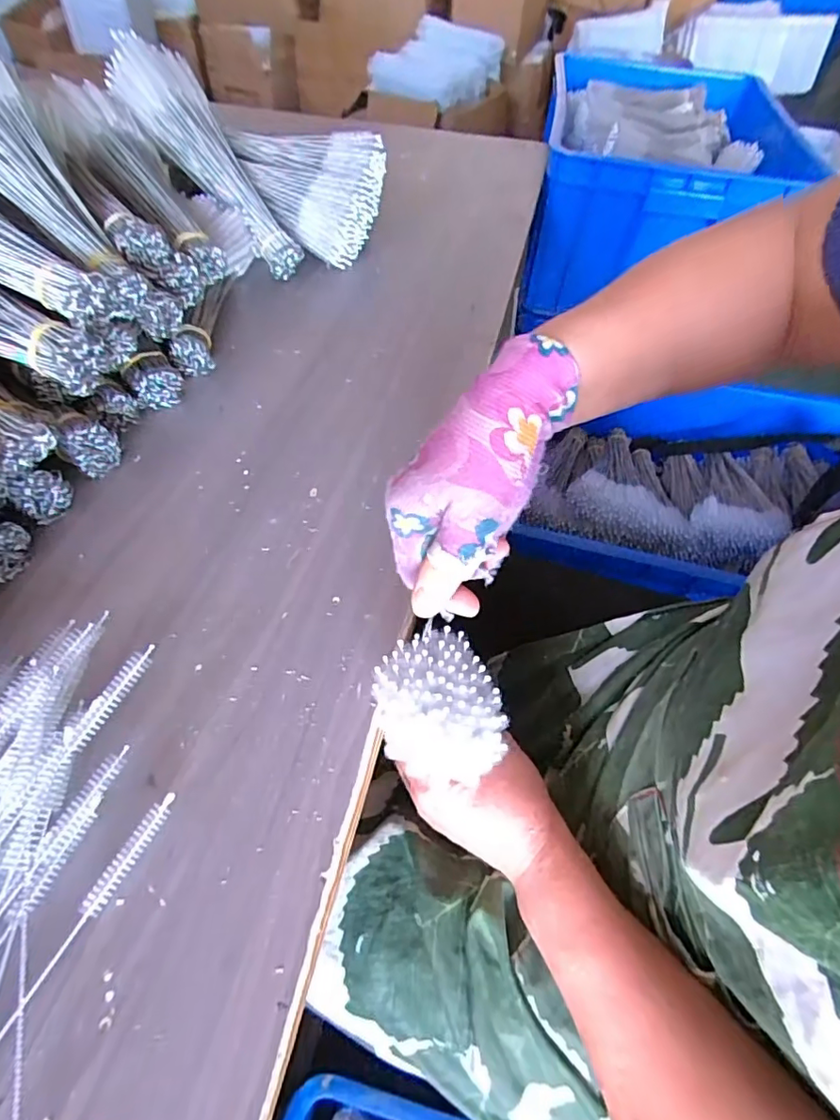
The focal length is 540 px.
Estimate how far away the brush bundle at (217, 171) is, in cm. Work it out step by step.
Endpoints: (114, 39), (304, 256)
Physical size ≈ 30.4 cm
Size in the image = √((304 - 114)² + (256 - 39)²) = 288 px
Depth = focal length · physical size / size in the image = 540 · 30.4 / 288 = 57.0 cm
